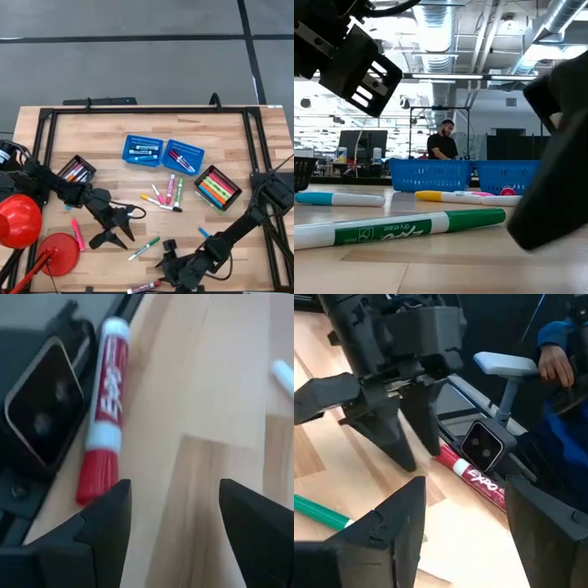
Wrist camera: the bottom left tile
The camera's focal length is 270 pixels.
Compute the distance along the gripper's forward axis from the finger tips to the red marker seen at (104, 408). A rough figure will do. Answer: About 3 centimeters
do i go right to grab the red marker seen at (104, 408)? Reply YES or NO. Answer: NO
